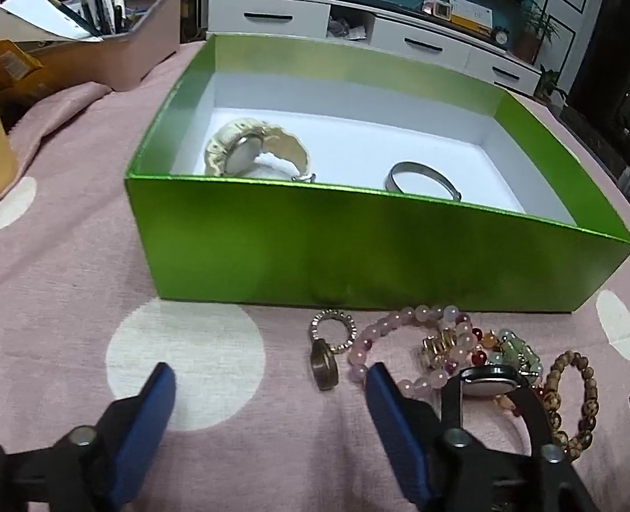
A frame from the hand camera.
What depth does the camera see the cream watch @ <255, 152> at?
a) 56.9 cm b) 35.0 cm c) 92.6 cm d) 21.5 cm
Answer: d
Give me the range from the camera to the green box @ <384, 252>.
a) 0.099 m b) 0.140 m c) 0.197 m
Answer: b
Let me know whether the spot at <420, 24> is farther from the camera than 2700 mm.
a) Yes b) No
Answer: b
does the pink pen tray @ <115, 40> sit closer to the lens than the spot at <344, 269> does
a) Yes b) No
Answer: b
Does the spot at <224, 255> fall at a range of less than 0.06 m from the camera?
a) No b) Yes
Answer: a
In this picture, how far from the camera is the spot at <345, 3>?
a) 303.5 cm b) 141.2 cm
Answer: b
